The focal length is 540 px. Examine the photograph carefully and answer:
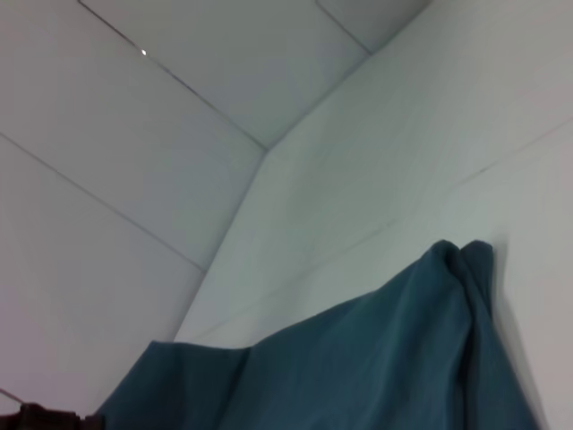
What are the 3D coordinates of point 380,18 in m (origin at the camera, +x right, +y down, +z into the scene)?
(0.171, -0.381, 1.044)

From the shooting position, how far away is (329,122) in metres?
1.085

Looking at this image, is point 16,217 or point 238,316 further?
point 16,217

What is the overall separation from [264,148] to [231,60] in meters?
0.253

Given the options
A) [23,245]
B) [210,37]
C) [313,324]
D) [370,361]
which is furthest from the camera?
[210,37]

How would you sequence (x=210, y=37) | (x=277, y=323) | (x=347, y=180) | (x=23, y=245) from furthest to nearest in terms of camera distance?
(x=210, y=37) > (x=23, y=245) > (x=347, y=180) > (x=277, y=323)

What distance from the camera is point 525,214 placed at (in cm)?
40.5

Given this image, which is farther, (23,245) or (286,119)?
(286,119)

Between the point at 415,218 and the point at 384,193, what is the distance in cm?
10.6

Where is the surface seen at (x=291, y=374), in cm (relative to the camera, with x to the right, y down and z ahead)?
(0.0, 15.3, 53.1)

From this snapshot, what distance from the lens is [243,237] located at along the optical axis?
42.36 inches

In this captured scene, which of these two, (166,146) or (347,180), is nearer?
(347,180)

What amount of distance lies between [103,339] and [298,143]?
1.844 ft

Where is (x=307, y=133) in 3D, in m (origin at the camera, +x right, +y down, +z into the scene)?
(0.035, -0.186, 1.189)

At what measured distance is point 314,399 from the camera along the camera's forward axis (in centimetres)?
47.5

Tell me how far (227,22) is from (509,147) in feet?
2.621

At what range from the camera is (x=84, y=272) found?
100.8 cm

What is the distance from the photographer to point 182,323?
3.496 ft

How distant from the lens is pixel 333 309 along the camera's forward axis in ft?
1.820

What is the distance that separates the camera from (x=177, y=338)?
101.8cm

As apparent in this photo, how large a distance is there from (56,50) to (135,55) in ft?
0.581

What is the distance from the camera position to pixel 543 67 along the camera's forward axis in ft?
1.716

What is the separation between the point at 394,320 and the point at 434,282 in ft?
0.174
